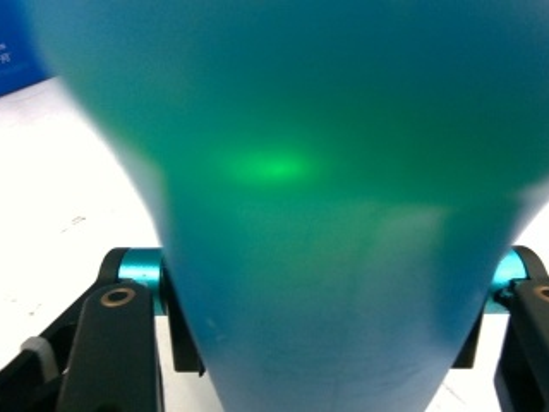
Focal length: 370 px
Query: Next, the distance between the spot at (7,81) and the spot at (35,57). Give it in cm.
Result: Straight line: 3.2 cm.
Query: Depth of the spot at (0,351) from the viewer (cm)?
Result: 17.1 cm.
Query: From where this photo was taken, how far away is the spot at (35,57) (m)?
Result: 0.335 m from the camera.
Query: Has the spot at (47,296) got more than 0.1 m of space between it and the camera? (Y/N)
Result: Y
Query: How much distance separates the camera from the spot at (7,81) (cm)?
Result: I'd say 33.0 cm.
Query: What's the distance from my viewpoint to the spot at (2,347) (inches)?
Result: It's about 6.8 in away.
